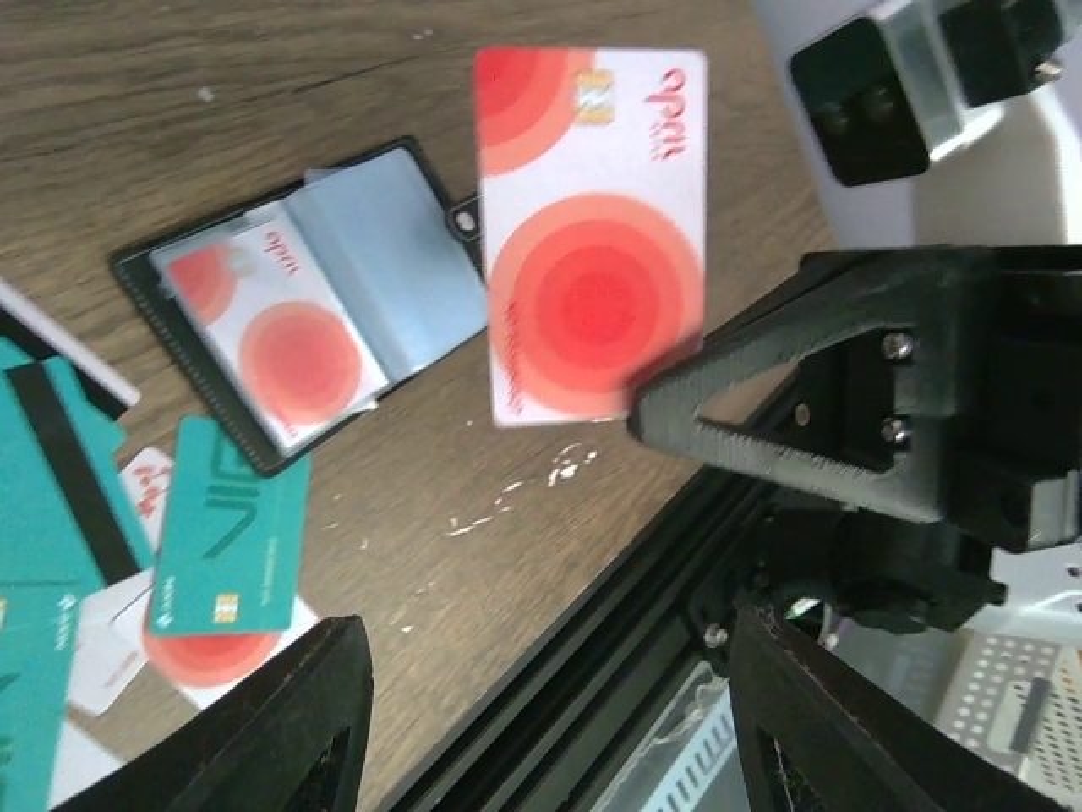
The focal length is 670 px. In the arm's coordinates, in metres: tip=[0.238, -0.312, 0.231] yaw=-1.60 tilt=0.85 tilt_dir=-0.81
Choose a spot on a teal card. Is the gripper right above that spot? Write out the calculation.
Teal card: pixel (227, 570)
Spot straight below the gripper: (214, 557)
Error right in the picture ~ 0.004 m
Error up in the picture ~ -0.006 m
Picture right, in the arm's axes = (cos(yaw), sin(yaw)) = (cos(-1.60), sin(-1.60)) = (-0.029, -1.000)
Picture up, in the arm's axes = (-sin(yaw), cos(yaw)) = (1.000, -0.029)
Move = error right * picture right + error up * picture up = 0.004 * (-0.029, -1.000) + (-0.006) * (1.000, -0.029) = (-0.006, -0.004) m
New position = tip + move = (0.238, -0.312) + (-0.006, -0.004) = (0.232, -0.316) m
Distance to move = sqrt((-0.006)**2 + (-0.004)**2) = 0.007 m
Lined up (within 0.02 m)? 0.007 < 0.02, so yes
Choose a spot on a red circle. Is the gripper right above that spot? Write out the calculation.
Red circle: pixel (298, 351)
Spot straight below the gripper: (214, 557)
Error right in the picture ~ 0.026 m
Error up in the picture ~ 0.087 m
Picture right, in the arm's axes = (cos(yaw), sin(yaw)) = (cos(-1.60), sin(-1.60)) = (-0.029, -1.000)
Picture up, in the arm's axes = (-sin(yaw), cos(yaw)) = (1.000, -0.029)
Move = error right * picture right + error up * picture up = 0.026 * (-0.029, -1.000) + 0.087 * (1.000, -0.029) = (0.086, -0.029) m
New position = tip + move = (0.238, -0.312) + (0.086, -0.029) = (0.324, -0.341) m
Distance to move = sqrt(0.086**2 + (-0.029)**2) = 0.091 m
Lined up (within 0.02 m)? 0.091 >= 0.02, so no
